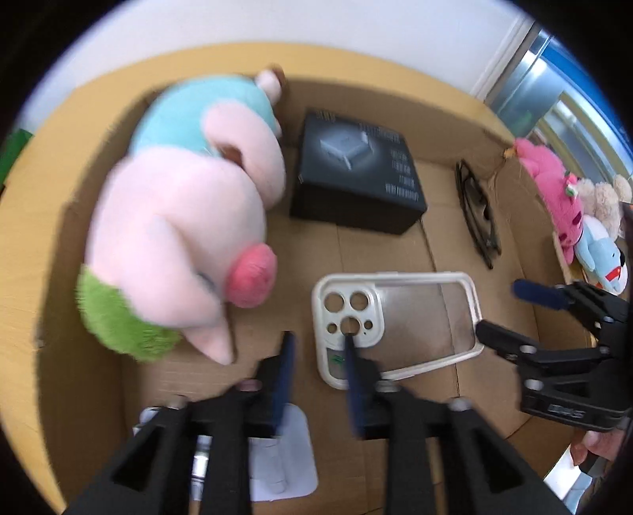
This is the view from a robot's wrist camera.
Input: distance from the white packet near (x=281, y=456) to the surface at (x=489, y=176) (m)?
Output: 0.417
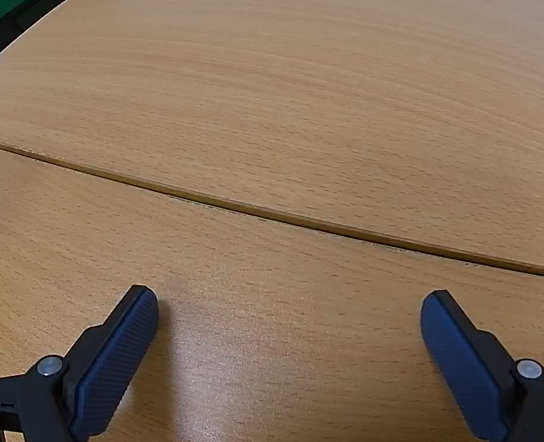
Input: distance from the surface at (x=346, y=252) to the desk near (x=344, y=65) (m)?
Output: 0.116
